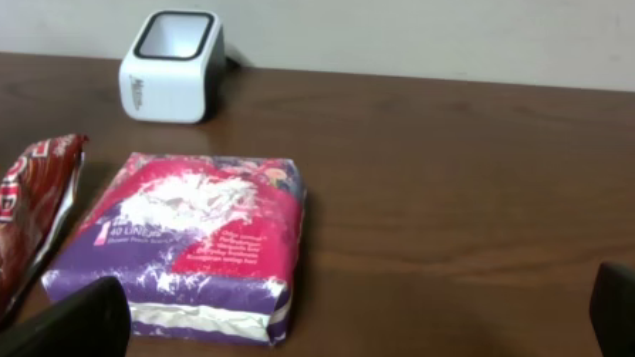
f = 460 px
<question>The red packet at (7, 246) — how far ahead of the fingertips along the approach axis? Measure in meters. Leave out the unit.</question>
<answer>0.152</answer>
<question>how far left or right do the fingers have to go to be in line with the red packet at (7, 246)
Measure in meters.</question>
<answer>left: 0.207</answer>
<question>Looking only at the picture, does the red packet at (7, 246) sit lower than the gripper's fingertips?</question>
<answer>no</answer>
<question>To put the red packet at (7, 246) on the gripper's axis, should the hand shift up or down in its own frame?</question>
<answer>down</answer>
